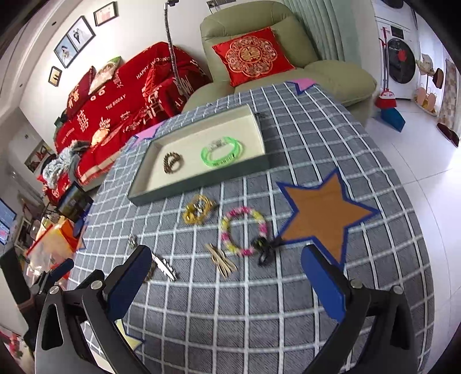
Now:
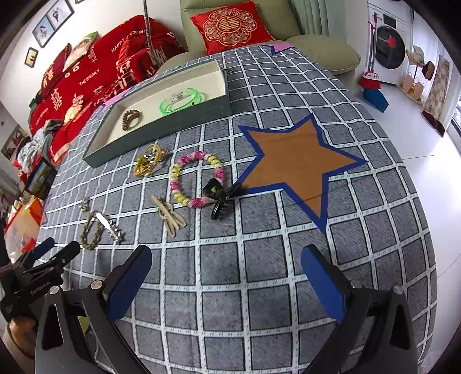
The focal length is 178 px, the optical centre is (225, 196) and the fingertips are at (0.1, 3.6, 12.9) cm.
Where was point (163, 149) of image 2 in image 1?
[210, 200]
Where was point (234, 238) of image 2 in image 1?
[275, 280]
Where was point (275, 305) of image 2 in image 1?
[304, 328]
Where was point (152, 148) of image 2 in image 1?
[200, 198]
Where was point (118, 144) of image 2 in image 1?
[165, 190]
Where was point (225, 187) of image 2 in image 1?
[268, 240]
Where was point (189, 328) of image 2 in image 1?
[236, 347]
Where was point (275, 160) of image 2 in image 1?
[307, 216]
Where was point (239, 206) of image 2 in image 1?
[279, 255]
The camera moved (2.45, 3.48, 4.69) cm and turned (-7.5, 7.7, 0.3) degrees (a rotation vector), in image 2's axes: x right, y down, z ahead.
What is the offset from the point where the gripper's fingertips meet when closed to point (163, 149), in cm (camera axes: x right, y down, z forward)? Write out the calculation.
In image 1: (210, 200)
Lens distortion: too large to triangulate
Depth ≈ 22.6 cm
Right of the camera ≈ -8.5 cm
Down from the camera ≈ -6.5 cm
Offset = (right, down, depth) - fingertips = (-8.5, -6.5, 22.6) - (0.1, 3.6, 12.9) = (-8.6, -10.1, 9.7) cm
Between the fingers? no
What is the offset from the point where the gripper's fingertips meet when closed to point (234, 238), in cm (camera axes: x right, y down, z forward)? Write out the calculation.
In image 1: (275, 280)
Lens distortion: too large to triangulate
Depth ≈ 15.3 cm
Right of the camera = (x - centre x) * depth / focal length = (234 - 225) * 15.3 / 178 = 0.8 cm
Down from the camera = (y - centre y) * depth / focal length = (238 - 196) * 15.3 / 178 = 3.6 cm
Offset = (right, down, depth) - fingertips = (0.8, 3.6, 15.3) - (0.1, 3.6, 12.9) = (0.7, 0.0, 2.4) cm
Between the fingers? no
